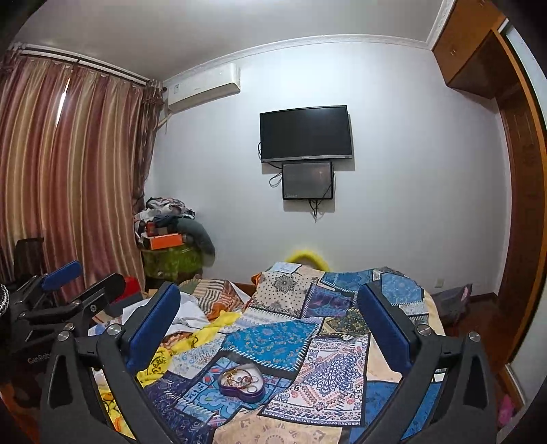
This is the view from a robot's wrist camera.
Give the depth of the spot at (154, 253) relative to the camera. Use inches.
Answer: 66.0 in
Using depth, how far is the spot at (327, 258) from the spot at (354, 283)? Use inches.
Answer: 29.8 in
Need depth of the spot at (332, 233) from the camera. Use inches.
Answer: 64.9 in
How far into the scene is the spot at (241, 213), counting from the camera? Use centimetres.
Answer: 189.1 cm
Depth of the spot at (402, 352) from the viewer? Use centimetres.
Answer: 6.6 cm
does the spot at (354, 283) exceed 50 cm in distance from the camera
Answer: Yes
